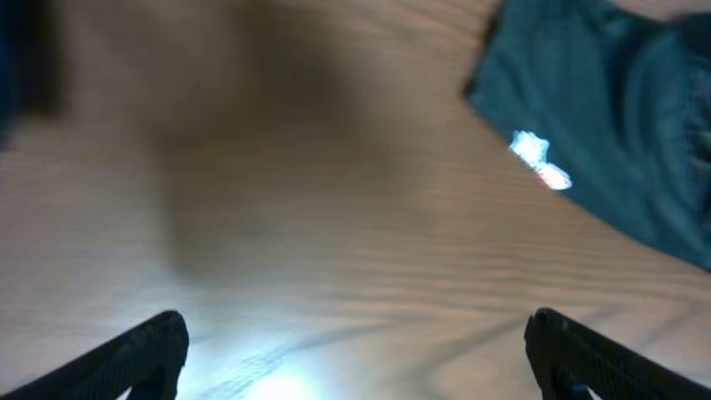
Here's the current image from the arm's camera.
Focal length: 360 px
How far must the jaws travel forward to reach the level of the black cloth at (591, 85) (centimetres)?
23.0
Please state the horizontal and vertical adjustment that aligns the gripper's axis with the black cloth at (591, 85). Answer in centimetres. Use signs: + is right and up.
[18.8, 2.9]
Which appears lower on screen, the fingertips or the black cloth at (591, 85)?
the fingertips
